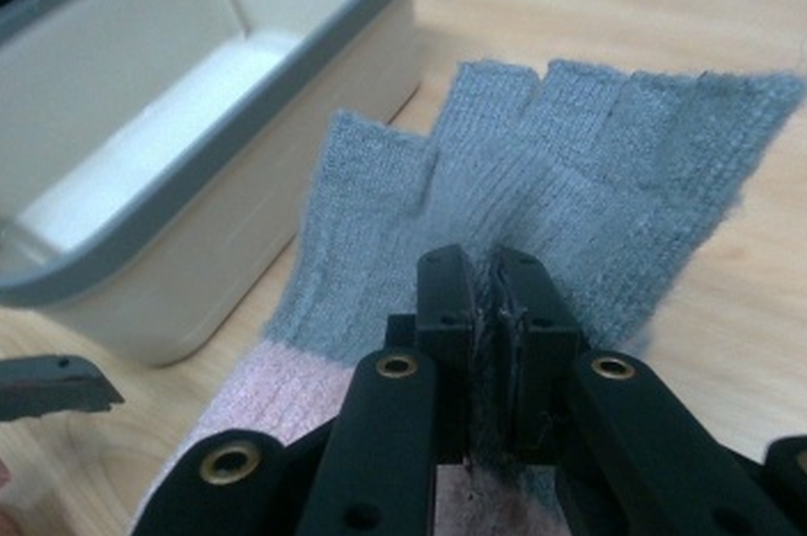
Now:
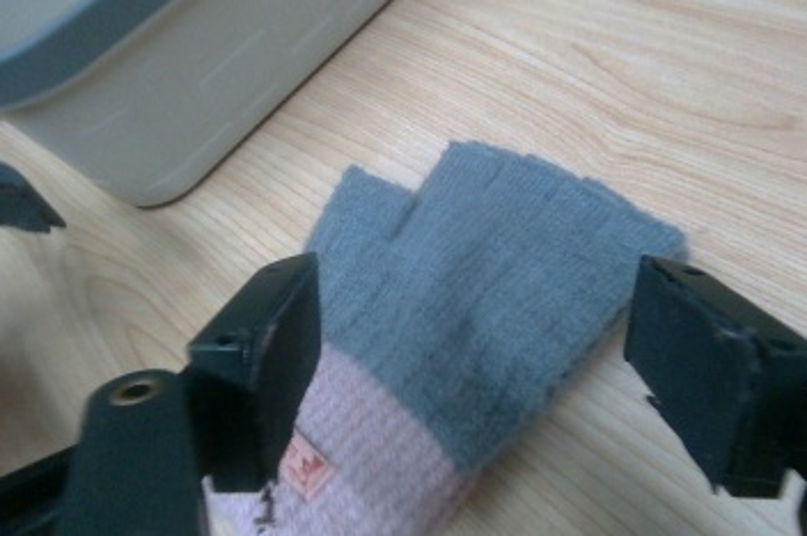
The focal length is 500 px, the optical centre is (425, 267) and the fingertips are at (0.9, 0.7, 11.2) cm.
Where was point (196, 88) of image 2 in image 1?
[217, 251]
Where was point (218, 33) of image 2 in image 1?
[239, 200]
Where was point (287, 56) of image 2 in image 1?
[290, 204]
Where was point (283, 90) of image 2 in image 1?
[287, 235]
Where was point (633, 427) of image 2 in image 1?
out of view
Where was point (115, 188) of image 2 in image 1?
[134, 354]
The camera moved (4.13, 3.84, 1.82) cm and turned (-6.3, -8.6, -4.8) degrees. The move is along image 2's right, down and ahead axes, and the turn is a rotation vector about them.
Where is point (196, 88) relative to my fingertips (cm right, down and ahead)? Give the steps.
Same point in image 1: (217, 251)
Lens distortion: small
With the camera's turn undone = (217, 251) rotated by (6.3, 8.6, 4.8) degrees = (303, 184)
Shift in x = 303 - 196 = 107 px
Pixels from centre = 303 - 425 = -122 px
Depth = (focal length * move right - pixels from centre * move ahead) / shift = (500 * 4.13 - (-122) * 1.82) / 107 = (2065 - (-222.04)) / 107 = 2287.04 / 107 = 21.4 cm
Right of the camera: about -9.9 cm
Down from the camera: about -7.7 cm
From the fingertips = (right, down, depth) - fingertips = (-9.9, -7.7, 21.4) - (0.9, 0.7, 11.2) = (-10.8, -8.4, 10.2) cm
Would closing now pinch that exact spot? no
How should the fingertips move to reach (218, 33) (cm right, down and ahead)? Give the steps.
Same point in image 1: (239, 200)
Lens distortion: small
With the camera's turn undone = (239, 200) rotated by (6.3, 8.6, 4.8) degrees = (326, 135)
Shift in x = 326 - 218 = 108 px
Pixels from centre = 326 - 425 = -99 px
Depth = (focal length * move right - pixels from centre * move ahead) / shift = (500 * 4.13 - (-99) * 1.82) / 108 = (2065 - (-180.18)) / 108 = 2245.18 / 108 = 20.8 cm
Right of the camera = (x - centre x) * depth / focal length = (218 - 425) * 20.8 / 500 = -8.6 cm
Down from the camera = (y - centre y) * depth / focal length = (33 - 267) * 20.8 / 500 = -9.7 cm
From the fingertips = (right, down, depth) - fingertips = (-8.6, -9.7, 20.8) - (0.9, 0.7, 11.2) = (-9.5, -10.4, 9.6) cm
Would closing now pinch that exact spot? no
